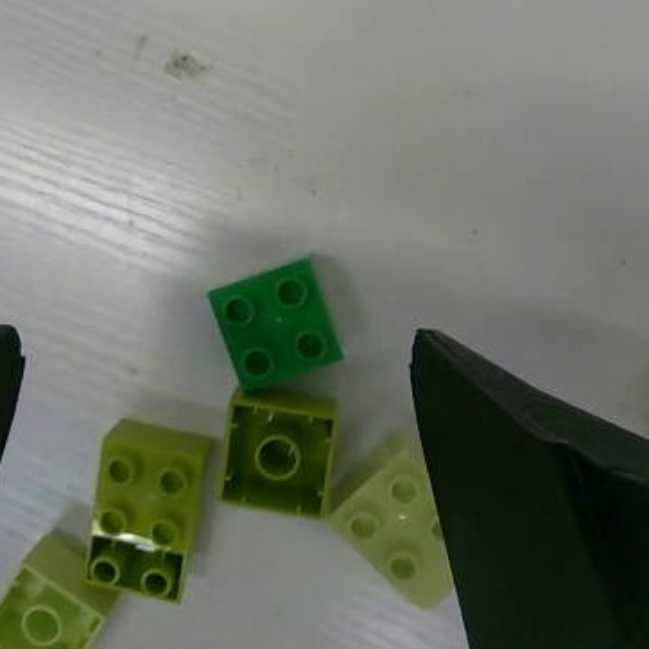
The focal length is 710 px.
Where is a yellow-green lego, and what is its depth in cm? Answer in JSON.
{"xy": [149, 481], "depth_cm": 21.2}
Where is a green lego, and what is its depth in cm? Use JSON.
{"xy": [278, 330], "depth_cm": 20.5}
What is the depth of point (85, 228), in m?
0.228
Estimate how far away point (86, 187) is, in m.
0.227
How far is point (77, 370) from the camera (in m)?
0.232
